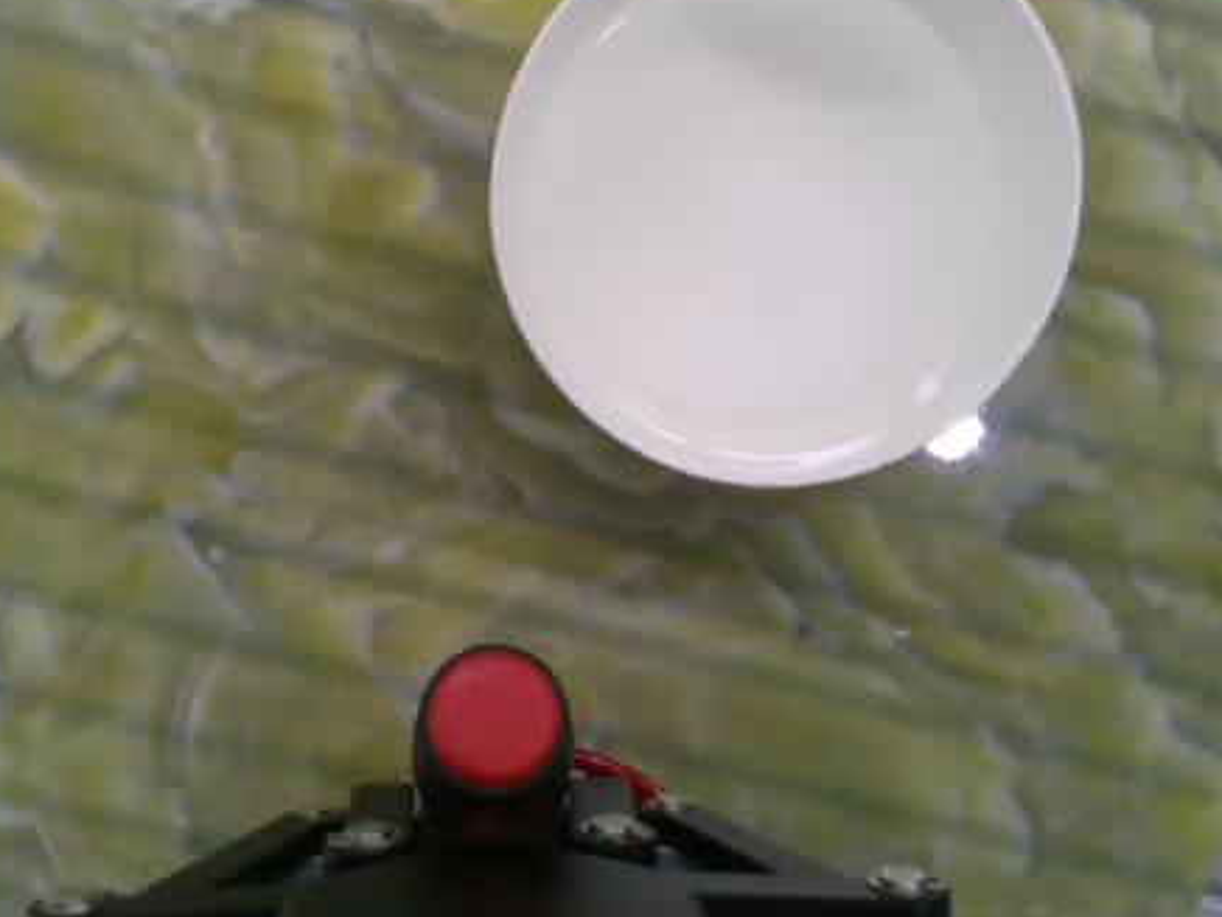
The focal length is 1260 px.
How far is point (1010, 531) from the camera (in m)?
0.500
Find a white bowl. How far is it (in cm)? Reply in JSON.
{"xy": [783, 192], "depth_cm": 46.0}
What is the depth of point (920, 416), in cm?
41.8
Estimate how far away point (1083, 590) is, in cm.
50.4
